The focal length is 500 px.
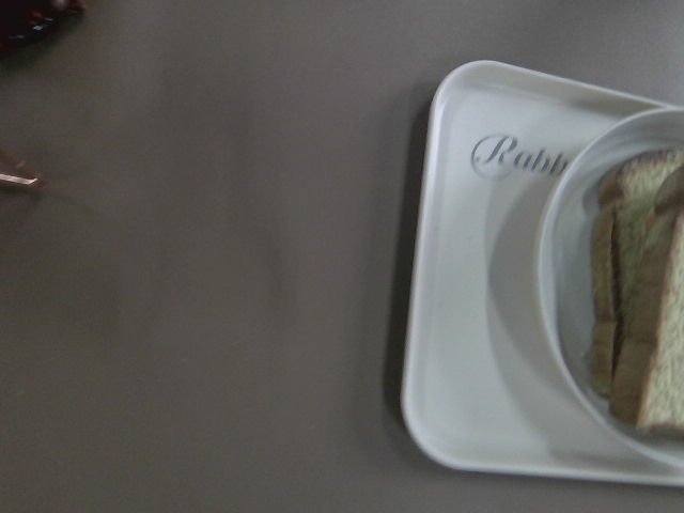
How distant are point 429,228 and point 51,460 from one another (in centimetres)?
21.3

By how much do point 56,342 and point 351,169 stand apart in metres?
0.166

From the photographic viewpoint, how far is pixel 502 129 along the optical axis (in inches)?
11.18

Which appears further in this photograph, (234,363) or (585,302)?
(585,302)

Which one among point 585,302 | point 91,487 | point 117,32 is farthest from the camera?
point 585,302

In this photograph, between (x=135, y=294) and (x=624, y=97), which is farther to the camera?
(x=624, y=97)

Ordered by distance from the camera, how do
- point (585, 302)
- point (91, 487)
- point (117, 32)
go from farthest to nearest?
1. point (585, 302)
2. point (117, 32)
3. point (91, 487)

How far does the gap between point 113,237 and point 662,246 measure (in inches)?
10.35

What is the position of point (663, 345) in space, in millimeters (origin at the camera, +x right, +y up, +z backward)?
(151, -41, -233)

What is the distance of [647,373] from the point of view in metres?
0.235

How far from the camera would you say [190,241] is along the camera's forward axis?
0.245 metres

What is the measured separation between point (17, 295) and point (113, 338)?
0.047 metres

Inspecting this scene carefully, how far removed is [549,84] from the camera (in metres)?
0.287

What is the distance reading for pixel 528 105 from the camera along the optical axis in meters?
0.289

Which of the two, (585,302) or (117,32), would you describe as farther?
(585,302)

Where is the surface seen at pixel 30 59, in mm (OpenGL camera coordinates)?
(-150, 97, -238)

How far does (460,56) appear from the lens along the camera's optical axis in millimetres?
285

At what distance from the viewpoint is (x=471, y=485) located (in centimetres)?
26.0

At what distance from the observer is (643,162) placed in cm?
27.5

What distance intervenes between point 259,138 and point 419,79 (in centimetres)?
9.6

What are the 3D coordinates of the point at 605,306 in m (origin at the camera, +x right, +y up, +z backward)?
(0.143, -0.026, -0.271)

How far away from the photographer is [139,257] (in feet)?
0.786

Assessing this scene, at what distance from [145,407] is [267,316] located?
7.0cm
